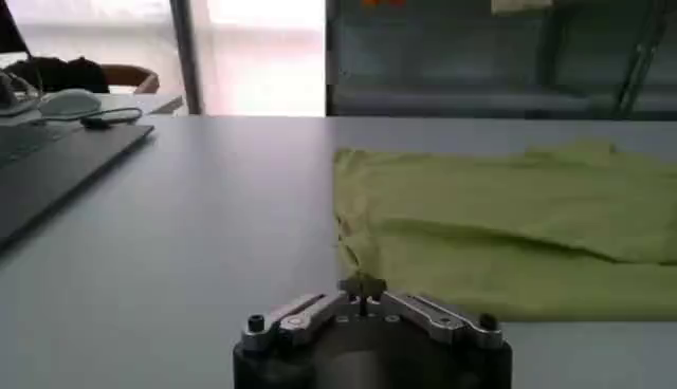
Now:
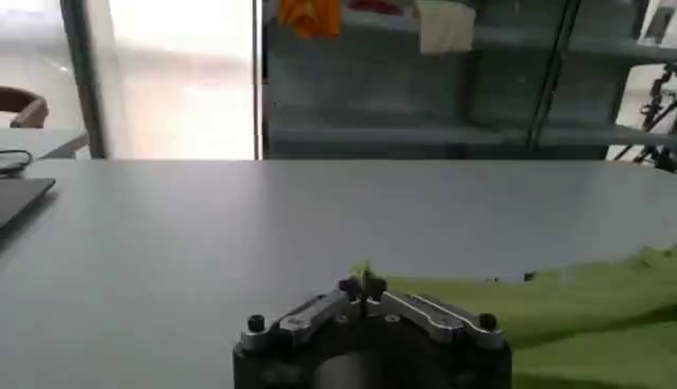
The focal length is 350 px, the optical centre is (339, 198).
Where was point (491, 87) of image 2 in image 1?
[579, 47]
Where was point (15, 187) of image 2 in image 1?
[129, 130]
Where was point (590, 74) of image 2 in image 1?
out of view
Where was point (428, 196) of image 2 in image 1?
[457, 147]
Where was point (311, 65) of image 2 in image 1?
[381, 33]
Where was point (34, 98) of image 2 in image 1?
[149, 74]
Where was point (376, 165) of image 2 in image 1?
[417, 122]
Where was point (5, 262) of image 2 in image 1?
[121, 174]
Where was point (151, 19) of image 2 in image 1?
out of view
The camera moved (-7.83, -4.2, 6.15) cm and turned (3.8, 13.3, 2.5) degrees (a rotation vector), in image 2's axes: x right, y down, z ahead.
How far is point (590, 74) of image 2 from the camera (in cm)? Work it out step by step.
Match in image 1: out of view, so can't triangulate
Estimated depth ≈ 167.7 cm
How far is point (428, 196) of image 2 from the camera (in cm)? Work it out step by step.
Match in image 1: (457, 147)
Lens distortion: small
Corrected for the turn = (457, 147) rotated by (-3.8, -13.3, -2.5) degrees = (369, 169)
Parallax in x = 369 - 428 = -59 px
Pixels from centre = 369 - 339 = 30 px
Depth = (focal length × move right - pixels from centre × move ahead) / parallax = (350 × (-7.83) - 30 × 6.15) / (-59) = (-2740.5 - 184.5) / (-59) = -2925 / (-59) = 49.6 cm
